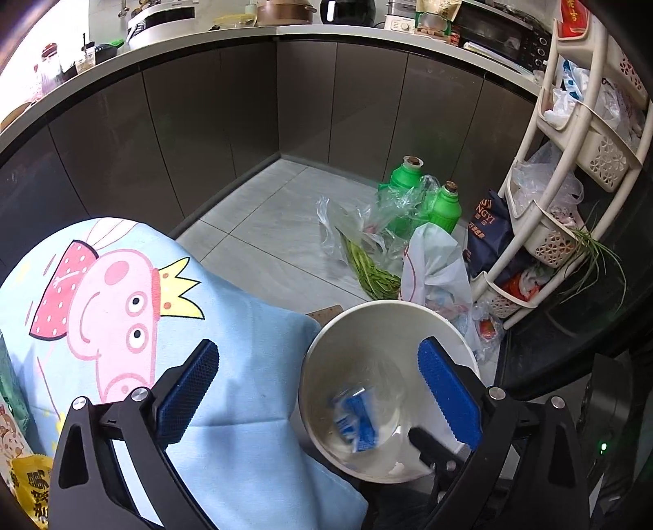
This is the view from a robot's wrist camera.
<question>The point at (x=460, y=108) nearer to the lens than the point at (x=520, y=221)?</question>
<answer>no</answer>
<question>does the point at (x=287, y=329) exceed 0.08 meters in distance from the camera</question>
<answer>yes</answer>
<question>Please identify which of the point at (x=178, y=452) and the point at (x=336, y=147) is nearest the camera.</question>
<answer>the point at (x=178, y=452)</answer>
